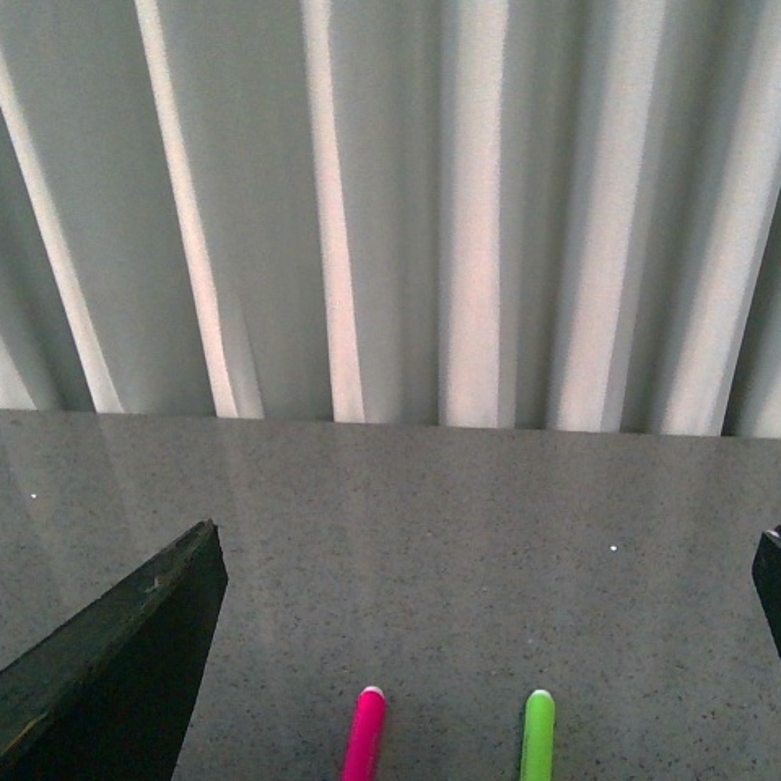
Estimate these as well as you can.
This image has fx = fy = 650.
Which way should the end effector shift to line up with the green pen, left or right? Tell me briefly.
The green pen? right.
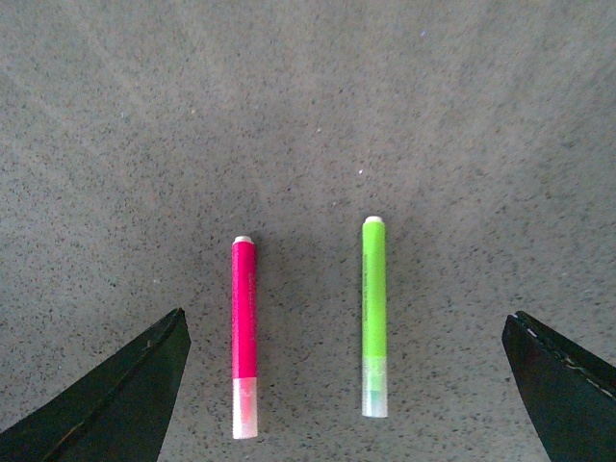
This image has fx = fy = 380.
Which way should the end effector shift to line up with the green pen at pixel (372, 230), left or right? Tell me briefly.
The green pen? right.
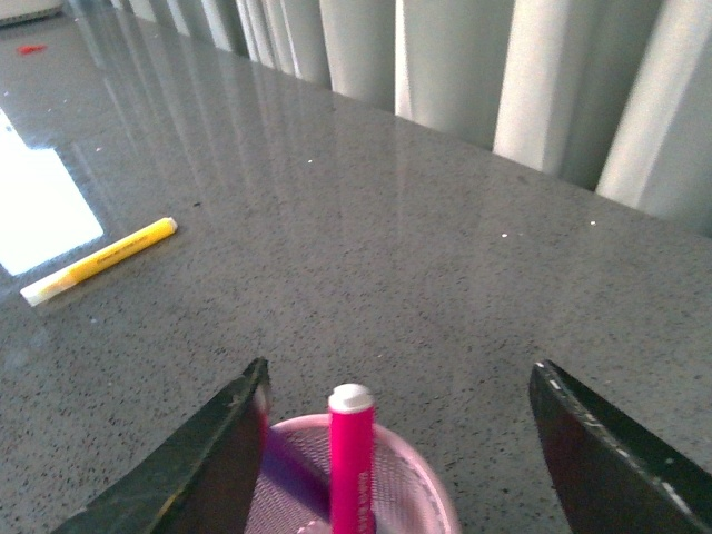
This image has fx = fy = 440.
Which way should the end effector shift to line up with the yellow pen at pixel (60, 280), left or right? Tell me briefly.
The yellow pen? left.
